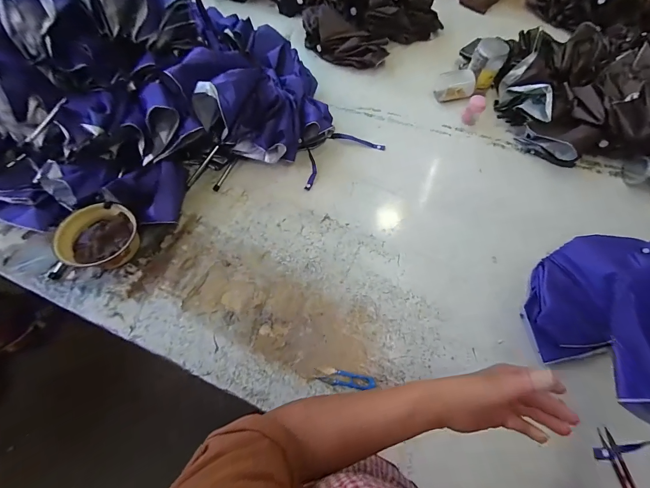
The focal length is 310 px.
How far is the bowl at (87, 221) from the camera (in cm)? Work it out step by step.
Edges: (52, 240), (140, 240)
True size ≈ 18.3 cm
Size in the image = 140 − 52 = 88 px
Distance from the camera = focal length × true size / size in the image = 310 × 18.3 / 88 = 64.5 cm
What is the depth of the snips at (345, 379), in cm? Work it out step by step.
Edges: (316, 377), (376, 386)
True size ≈ 11.5 cm
Size in the image = √((376 − 316)² + (386 − 377)²) = 61 px
Distance from the camera = focal length × true size / size in the image = 310 × 11.5 / 61 = 58.4 cm
